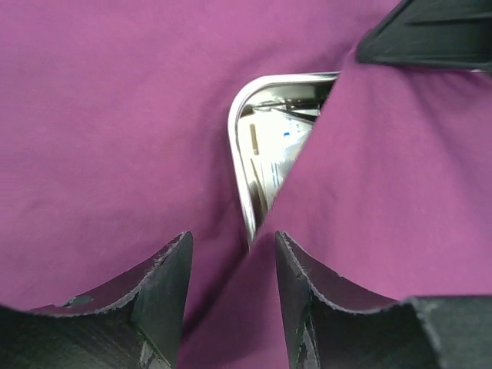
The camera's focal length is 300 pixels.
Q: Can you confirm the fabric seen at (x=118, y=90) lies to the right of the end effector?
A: no
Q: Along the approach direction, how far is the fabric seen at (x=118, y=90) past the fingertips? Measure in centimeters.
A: about 8 centimeters
